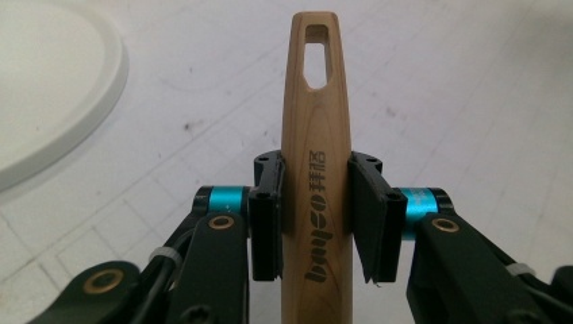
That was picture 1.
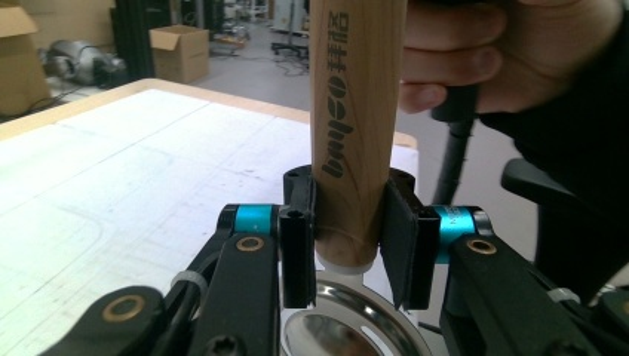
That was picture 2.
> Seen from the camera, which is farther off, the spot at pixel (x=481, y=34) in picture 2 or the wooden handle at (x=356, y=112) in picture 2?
spot at pixel (x=481, y=34) in picture 2
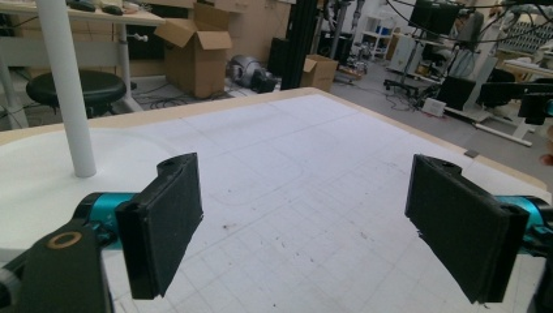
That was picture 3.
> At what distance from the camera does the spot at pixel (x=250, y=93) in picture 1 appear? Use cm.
22.0
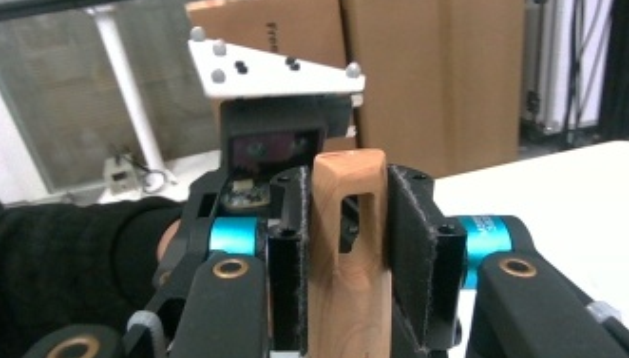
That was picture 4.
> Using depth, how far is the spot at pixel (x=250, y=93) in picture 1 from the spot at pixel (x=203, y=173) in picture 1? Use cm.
7.5
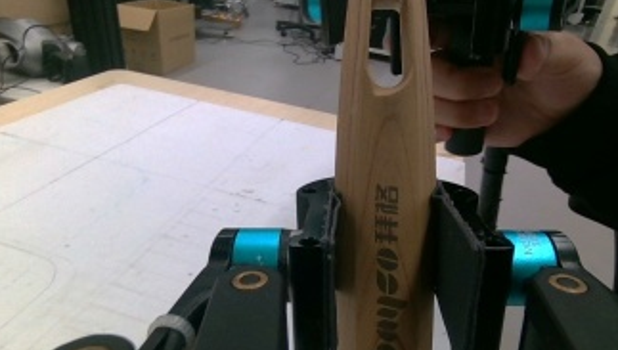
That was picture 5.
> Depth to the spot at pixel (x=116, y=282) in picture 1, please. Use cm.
5.5
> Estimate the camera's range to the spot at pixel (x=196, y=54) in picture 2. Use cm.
254.6
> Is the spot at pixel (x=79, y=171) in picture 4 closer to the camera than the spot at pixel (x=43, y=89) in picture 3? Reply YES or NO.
NO
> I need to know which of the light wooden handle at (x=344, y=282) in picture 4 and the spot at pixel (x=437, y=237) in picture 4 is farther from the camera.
light wooden handle at (x=344, y=282) in picture 4
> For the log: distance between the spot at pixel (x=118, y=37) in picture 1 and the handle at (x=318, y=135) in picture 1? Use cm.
21.9
